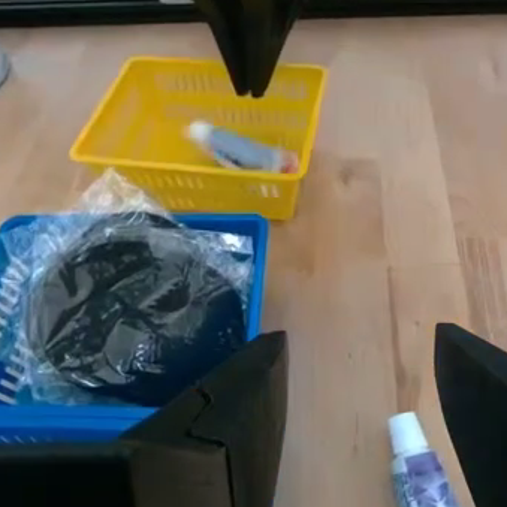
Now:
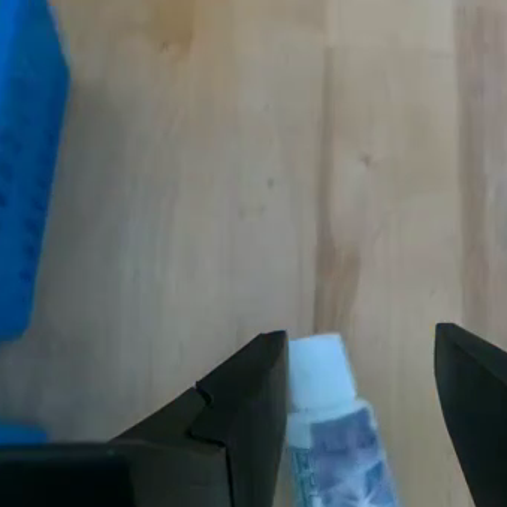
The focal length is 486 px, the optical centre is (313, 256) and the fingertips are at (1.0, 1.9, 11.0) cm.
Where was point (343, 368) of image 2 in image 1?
[418, 429]
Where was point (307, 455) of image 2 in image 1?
[405, 476]
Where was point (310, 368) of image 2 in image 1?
[400, 430]
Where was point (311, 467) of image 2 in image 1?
[408, 483]
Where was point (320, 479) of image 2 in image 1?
[414, 489]
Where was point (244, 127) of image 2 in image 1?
[346, 311]
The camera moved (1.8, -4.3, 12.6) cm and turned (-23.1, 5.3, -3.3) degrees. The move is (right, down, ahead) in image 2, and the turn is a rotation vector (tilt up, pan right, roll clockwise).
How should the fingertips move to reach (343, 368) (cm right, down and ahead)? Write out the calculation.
Same point in image 1: (418, 429)
Lens distortion: small
Without the rotation = (418, 429) rotated by (23.1, -5.3, 3.3) degrees = (363, 229)
Parallax in y = 229 - 368 = -139 px
Pixels from centre = 229 - 256 = -27 px
Depth = (focal length * move down - pixels from centre * move ahead) / parallax = (486 * (-4.3) - (-27) * 12.6) / (-139) = (-2089.8 - (-340.2)) / (-139) = -1749.6 / (-139) = 12.6 cm
Right of the camera = (x - centre x) * depth / focal length = (343 - 313) * 12.6 / 486 = 0.8 cm
Down from the camera = (y - centre y) * depth / focal length = (368 - 256) * 12.6 / 486 = 2.9 cm
From the fingertips = (right, down, depth) - fingertips = (0.8, 2.9, 12.6) - (1.0, 1.9, 11.0) = (-0.2, 1.0, 1.6) cm
Between the fingers? maybe
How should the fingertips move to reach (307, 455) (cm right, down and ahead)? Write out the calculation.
Same point in image 1: (405, 476)
Lens distortion: small
Without the rotation = (405, 476) rotated by (23.1, -5.3, 3.3) degrees = (346, 269)
Parallax in y = 269 - 455 = -186 px
Pixels from centre = 269 - 256 = 13 px
Depth = (focal length * move down - pixels from centre * move ahead) / parallax = (486 * (-4.3) - 13 * 12.6) / (-186) = (-2089.8 - 163.8) / (-186) = -2253.6 / (-186) = 12.1 cm
Right of the camera = (x - centre x) * depth / focal length = (307 - 313) * 12.1 / 486 = -0.1 cm
Down from the camera = (y - centre y) * depth / focal length = (455 - 256) * 12.1 / 486 = 5.0 cm
From the fingertips = (right, down, depth) - fingertips = (-0.1, 5.0, 12.1) - (1.0, 1.9, 11.0) = (-1.1, 3.1, 1.1) cm
Between the fingers? no
